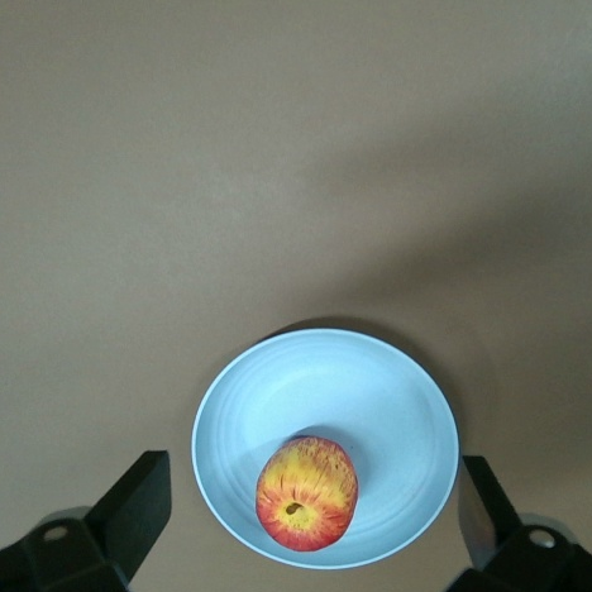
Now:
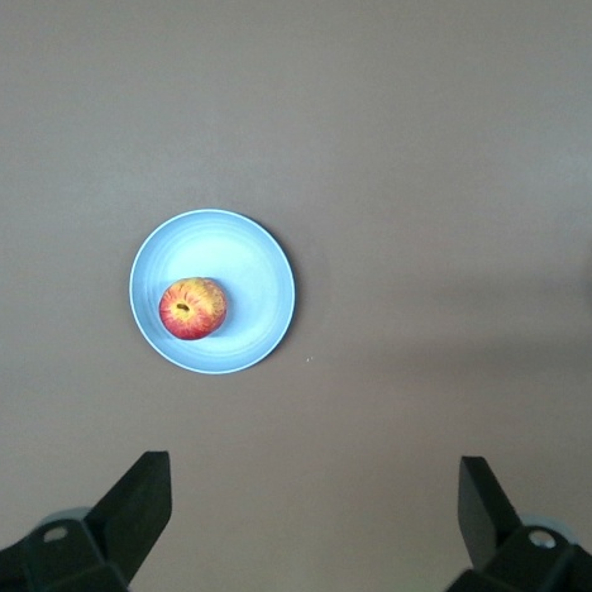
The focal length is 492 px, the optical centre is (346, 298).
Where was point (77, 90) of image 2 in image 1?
[4, 225]
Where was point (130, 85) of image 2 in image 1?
[77, 186]
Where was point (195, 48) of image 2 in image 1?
[150, 86]
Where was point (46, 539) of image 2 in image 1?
on the gripper
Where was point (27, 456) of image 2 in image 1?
out of view
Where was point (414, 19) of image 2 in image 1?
out of view
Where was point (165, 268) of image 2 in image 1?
[238, 437]
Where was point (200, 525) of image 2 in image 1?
out of view
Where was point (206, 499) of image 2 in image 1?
out of view
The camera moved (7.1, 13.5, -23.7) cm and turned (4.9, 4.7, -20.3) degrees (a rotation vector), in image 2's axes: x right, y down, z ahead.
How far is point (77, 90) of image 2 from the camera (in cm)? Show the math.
In image 1: (4, 225)
Lens distortion: small
Corrected for the turn = (4, 225) rotated by (-4.9, -4.7, 20.3) degrees = (-9, 138)
Parallax in x = -9 - 77 = -86 px
Pixels from centre = -9 - 346 = -355 px
Depth = (focal length * move right - pixels from centre * move ahead) / parallax = (492 * 7.1 - (-355) * (-23.7)) / (-86) = (3493.2 - 8413.5) / (-86) = -4920.3 / (-86) = 57.2 cm
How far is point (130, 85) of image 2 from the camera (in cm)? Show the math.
In image 1: (77, 186)
Lens distortion: small
Corrected for the turn = (77, 186) rotated by (-4.9, -4.7, 20.3) degrees = (81, 130)
Parallax in x = 81 - 130 = -49 px
Pixels from centre = 81 - 346 = -265 px
Depth = (focal length * move right - pixels from centre * move ahead) / parallax = (492 * 7.1 - (-265) * (-23.7)) / (-49) = (3493.2 - 6280.5) / (-49) = -2787.3 / (-49) = 56.9 cm
